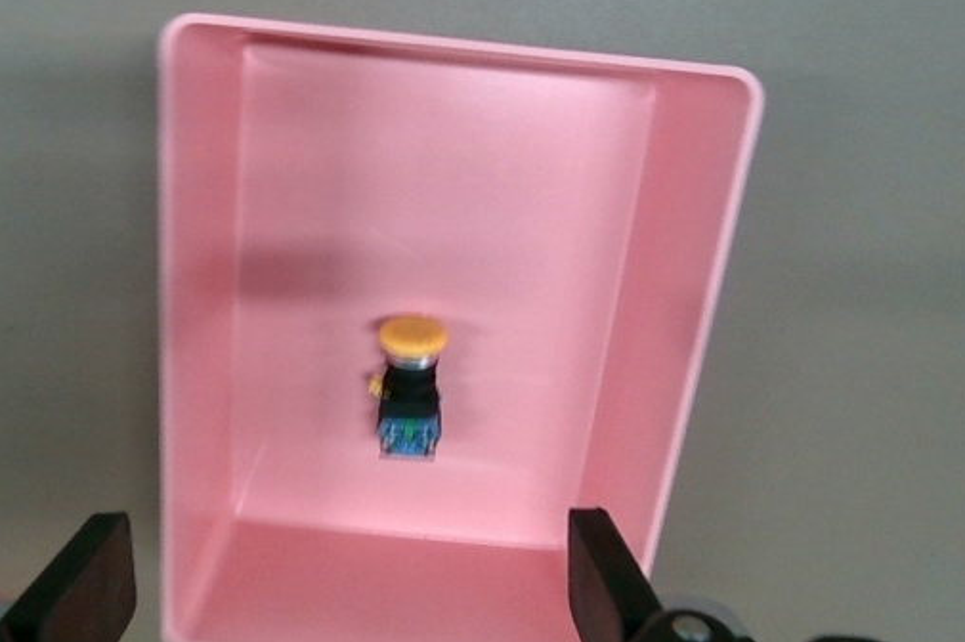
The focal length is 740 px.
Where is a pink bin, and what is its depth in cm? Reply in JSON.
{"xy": [534, 197], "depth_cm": 40.9}
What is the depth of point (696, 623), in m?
0.104
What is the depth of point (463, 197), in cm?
41.0
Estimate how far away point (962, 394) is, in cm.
43.6
